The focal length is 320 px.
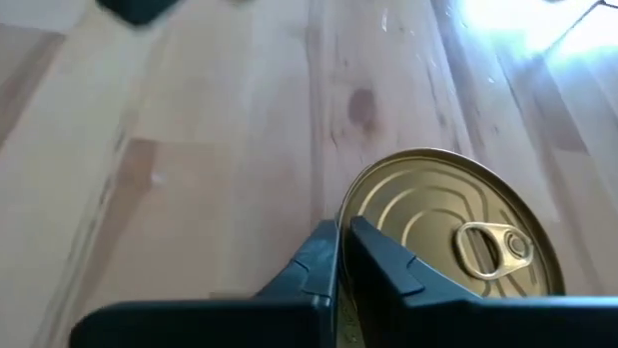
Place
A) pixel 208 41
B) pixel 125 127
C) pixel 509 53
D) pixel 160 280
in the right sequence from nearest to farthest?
pixel 160 280 < pixel 125 127 < pixel 208 41 < pixel 509 53

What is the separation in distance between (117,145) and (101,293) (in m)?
0.058

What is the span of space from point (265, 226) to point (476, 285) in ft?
0.264

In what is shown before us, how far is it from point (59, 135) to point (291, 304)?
139mm

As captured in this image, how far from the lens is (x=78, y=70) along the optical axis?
0.146 metres

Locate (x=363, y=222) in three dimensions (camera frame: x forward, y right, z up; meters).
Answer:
(0.100, 0.017, -0.015)

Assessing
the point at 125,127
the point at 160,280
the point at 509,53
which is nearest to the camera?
the point at 160,280

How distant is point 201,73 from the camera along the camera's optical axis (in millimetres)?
159

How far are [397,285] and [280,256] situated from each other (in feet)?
0.229

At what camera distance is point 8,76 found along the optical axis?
138mm

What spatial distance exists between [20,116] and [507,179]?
22.4cm

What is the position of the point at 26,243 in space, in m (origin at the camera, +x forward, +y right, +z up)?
(0.110, -0.095, -0.023)

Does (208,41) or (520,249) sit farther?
(208,41)

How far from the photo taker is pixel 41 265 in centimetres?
10.8

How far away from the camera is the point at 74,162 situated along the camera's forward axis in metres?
0.126

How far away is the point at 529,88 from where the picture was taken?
20.6cm

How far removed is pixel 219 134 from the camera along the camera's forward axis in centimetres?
14.5

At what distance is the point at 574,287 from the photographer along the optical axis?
14.5 cm

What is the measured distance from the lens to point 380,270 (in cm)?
6.9

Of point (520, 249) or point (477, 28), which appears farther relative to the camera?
point (477, 28)

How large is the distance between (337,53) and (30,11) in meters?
0.151

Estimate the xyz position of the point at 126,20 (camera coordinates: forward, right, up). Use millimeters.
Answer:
(165, -92, 77)
